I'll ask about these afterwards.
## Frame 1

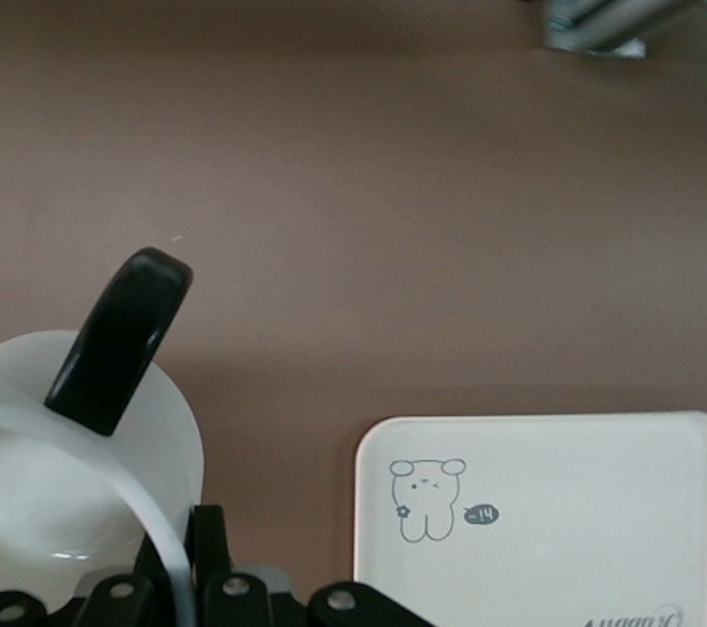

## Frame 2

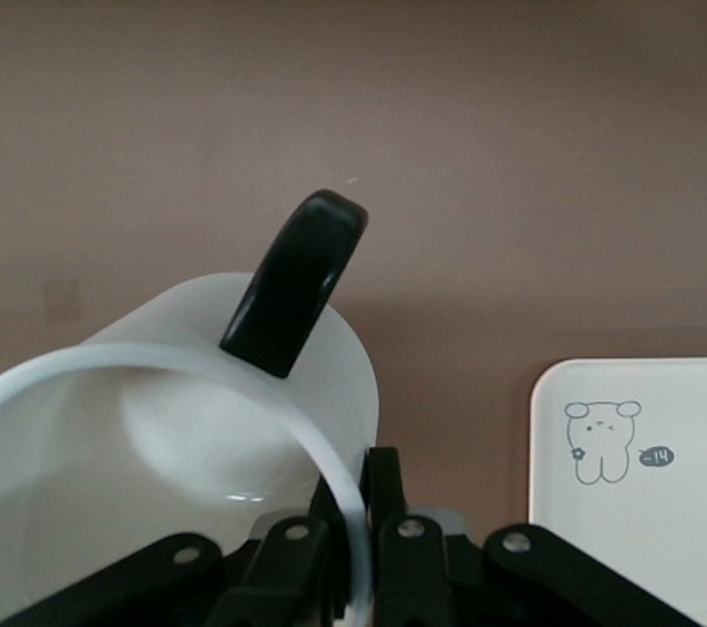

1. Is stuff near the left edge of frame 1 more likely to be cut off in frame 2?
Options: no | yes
no
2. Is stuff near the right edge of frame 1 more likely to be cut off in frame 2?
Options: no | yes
yes
